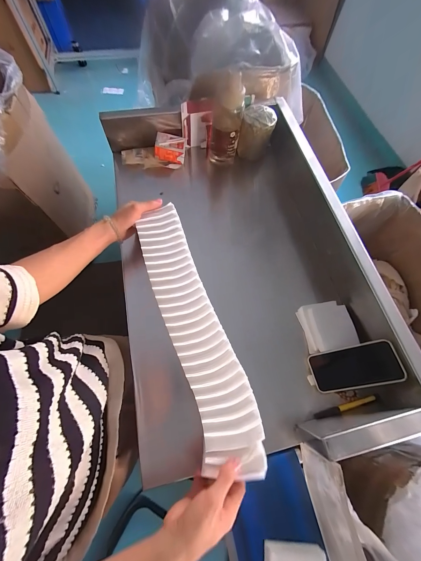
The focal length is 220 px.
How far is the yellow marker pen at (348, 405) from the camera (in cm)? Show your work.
Edges: (313, 418), (376, 397)
Actual span across the view ≈ 13.4 cm
Apparent span = √((376 − 313)² + (418 − 397)²) = 66 px
Depth = focal length × actual span / apparent span = 220 × 13.4 / 66 = 44.7 cm
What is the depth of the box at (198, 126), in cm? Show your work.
Edges: (196, 100), (196, 147)
Actual span across the view ≈ 13.5 cm
Apparent span = 147 − 100 = 47 px
Depth = focal length × actual span / apparent span = 220 × 13.5 / 47 = 63.2 cm
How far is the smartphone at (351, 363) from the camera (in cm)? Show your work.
Edges: (307, 377), (402, 363)
Actual span across the view ≈ 18.9 cm
Apparent span = √((402 − 307)² + (377 − 363)²) = 96 px
Depth = focal length × actual span / apparent span = 220 × 18.9 / 96 = 43.3 cm
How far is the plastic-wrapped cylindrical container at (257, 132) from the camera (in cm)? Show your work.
Edges: (263, 104), (247, 160)
Actual span across the view ≈ 16.8 cm
Apparent span = √((263 − 247)² + (160 − 104)²) = 58 px
Depth = focal length × actual span / apparent span = 220 × 16.8 / 58 = 63.7 cm
